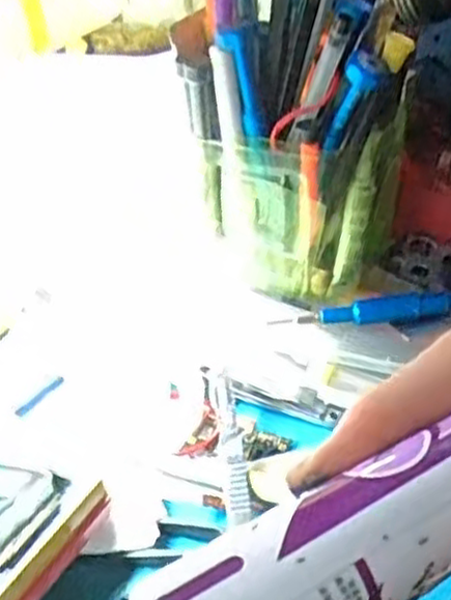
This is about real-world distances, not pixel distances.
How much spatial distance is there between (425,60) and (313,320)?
0.195 metres

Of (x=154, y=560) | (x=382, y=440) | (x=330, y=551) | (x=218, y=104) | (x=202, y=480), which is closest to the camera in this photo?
(x=330, y=551)

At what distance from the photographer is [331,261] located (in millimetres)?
369

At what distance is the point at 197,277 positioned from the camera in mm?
384

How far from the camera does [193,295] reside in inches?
15.15

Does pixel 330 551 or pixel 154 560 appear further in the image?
pixel 154 560

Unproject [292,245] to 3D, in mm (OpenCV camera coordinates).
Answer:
(31, -25, 359)

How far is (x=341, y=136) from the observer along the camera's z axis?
33.3 centimetres

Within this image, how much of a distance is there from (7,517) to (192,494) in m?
0.071

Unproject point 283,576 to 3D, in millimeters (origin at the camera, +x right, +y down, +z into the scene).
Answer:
(9, 45, 120)

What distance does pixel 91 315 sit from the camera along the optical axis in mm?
393

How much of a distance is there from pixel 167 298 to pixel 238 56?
0.119 metres

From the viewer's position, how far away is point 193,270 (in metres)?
0.383

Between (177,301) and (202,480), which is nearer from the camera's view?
(202,480)

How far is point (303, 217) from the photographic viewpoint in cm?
34.9

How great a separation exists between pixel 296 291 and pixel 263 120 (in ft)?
0.268

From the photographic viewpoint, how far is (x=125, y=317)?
15.53 inches

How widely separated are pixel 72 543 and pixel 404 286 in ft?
0.686

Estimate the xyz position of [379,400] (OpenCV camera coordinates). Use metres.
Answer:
(0.030, 0.019, 0.146)

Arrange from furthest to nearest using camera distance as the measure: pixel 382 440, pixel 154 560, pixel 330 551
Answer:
pixel 154 560
pixel 382 440
pixel 330 551

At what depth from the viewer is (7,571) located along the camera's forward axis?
25.4 cm

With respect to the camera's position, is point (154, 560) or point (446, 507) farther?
point (154, 560)

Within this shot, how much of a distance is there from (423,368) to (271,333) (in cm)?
21.4
